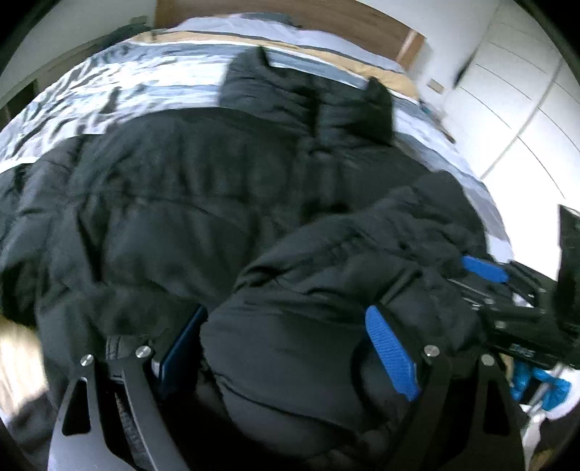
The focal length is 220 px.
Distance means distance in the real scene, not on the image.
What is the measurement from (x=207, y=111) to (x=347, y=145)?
0.176m

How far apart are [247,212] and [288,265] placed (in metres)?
0.075

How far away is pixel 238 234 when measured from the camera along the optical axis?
0.164 m

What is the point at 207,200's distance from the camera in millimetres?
170

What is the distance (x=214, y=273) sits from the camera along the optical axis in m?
0.136

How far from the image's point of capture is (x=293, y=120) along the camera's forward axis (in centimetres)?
24.4

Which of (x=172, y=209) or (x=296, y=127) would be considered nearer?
(x=172, y=209)

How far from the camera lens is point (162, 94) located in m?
0.311

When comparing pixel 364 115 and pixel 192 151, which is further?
pixel 364 115

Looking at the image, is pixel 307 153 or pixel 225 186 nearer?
pixel 225 186

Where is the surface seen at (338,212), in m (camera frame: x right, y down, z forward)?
(0.049, -0.031, 0.210)

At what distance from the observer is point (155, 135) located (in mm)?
172

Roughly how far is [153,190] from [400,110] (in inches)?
33.20

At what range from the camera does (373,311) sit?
9.8 cm

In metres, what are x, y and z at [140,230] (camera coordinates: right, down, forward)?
(-0.103, -0.009, 0.133)

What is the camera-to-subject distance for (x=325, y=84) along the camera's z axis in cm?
37.0

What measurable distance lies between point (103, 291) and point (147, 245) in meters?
0.044
